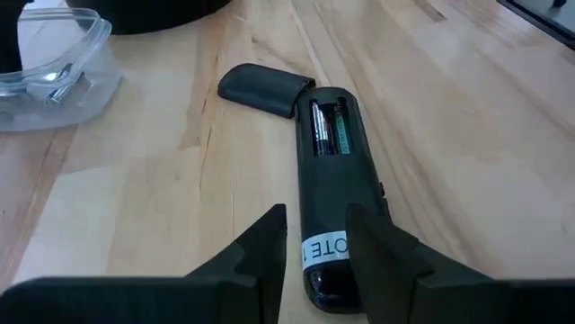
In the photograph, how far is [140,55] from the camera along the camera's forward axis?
10.54 inches

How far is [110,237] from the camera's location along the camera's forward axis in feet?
0.49

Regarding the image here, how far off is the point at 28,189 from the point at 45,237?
0.04 meters

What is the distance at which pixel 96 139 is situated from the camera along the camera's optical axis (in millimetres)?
198

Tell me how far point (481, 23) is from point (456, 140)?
159 mm

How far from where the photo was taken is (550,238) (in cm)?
13.3

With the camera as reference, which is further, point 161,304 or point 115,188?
point 115,188

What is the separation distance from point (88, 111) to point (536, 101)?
319mm

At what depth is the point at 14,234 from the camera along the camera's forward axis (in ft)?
0.51

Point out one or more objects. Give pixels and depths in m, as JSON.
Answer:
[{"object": "remote", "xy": [331, 180], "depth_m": 0.140}]

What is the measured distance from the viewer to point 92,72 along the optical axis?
0.25m

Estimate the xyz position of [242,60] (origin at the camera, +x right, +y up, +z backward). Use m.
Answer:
(-0.041, 0.090, -0.249)

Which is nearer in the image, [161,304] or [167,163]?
[161,304]

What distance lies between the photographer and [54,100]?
0.697 ft

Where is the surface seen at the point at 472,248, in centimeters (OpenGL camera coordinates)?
(8.4, -3.8, -13.2)

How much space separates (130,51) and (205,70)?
0.09 meters

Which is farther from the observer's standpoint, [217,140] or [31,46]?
[31,46]

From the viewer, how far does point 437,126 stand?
0.18 metres
